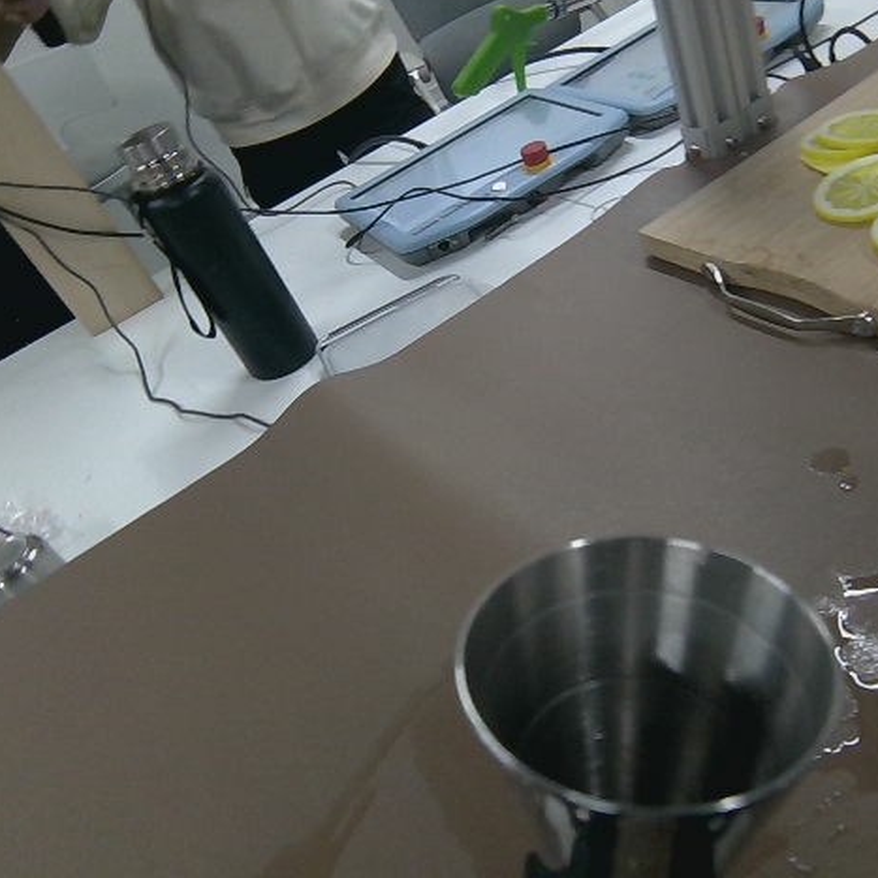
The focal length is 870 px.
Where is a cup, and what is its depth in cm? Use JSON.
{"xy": [647, 679], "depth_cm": 18.7}
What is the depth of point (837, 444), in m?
0.38
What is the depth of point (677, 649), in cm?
18.4
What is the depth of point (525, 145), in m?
0.91
